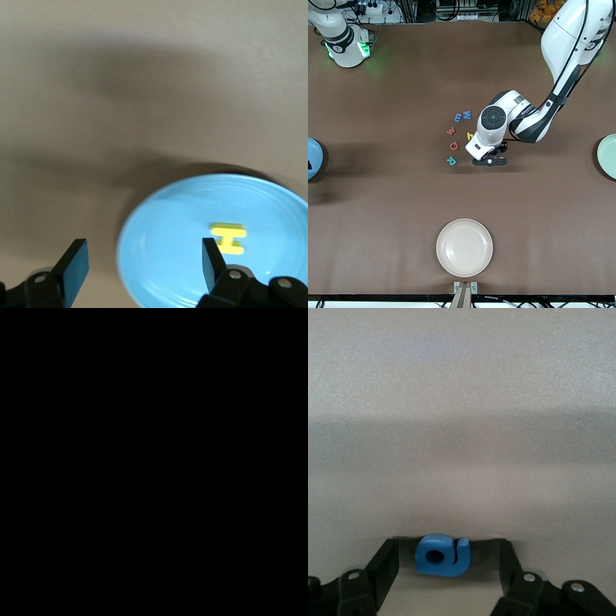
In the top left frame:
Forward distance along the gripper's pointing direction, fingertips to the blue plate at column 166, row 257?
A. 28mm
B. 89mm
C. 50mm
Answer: B.
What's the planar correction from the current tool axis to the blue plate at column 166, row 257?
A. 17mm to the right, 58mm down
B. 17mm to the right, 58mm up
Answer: A.
